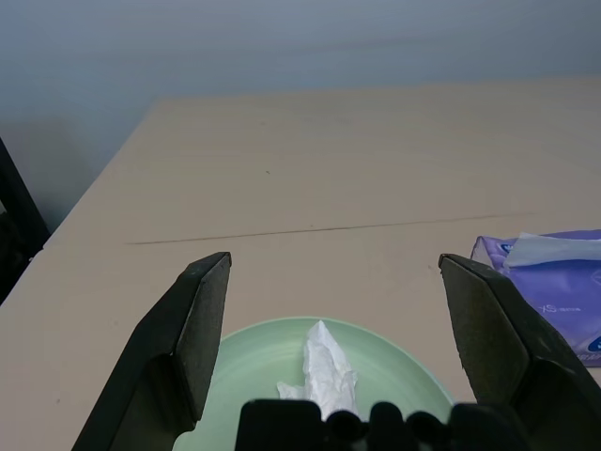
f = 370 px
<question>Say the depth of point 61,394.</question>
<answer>0.274 meters from the camera.</answer>
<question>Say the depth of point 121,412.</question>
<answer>0.061 meters from the camera.</answer>
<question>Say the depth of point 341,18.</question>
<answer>1.086 meters from the camera.</answer>
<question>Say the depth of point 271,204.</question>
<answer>0.485 meters from the camera.</answer>
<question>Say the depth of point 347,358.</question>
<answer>0.274 meters from the camera.</answer>
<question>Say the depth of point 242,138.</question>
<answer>0.677 meters from the camera.</answer>
